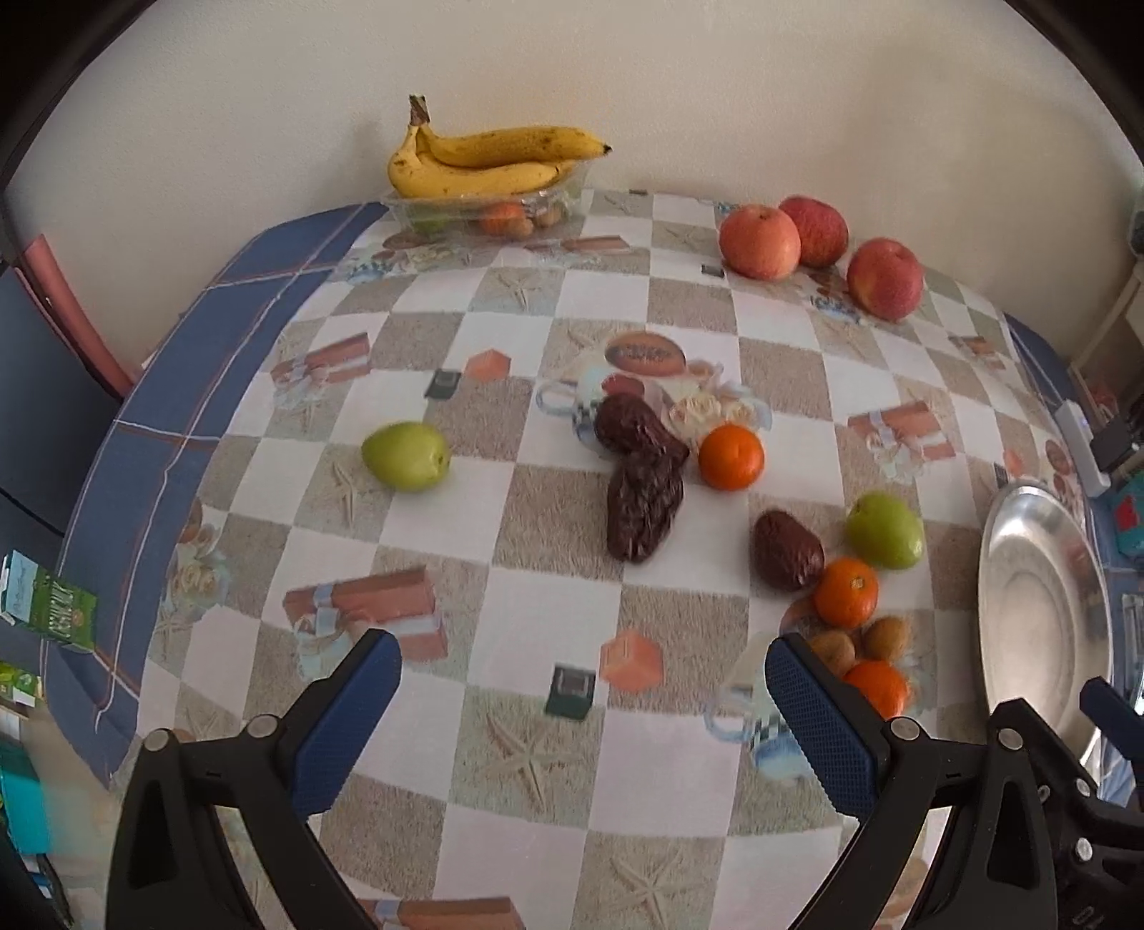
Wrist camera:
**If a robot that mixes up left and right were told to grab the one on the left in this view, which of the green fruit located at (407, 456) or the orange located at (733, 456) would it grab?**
the orange

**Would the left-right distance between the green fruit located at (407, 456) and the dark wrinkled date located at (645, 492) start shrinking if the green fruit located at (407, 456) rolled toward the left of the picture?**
no

